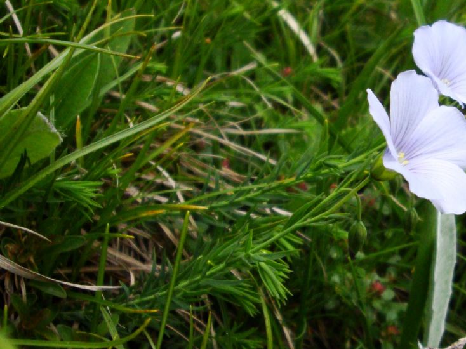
**how far away is the flower with five petals at <427, 143> from the camera in this shot
(Unit: cm) Roughly is fine.**
Close to 21 centimetres.

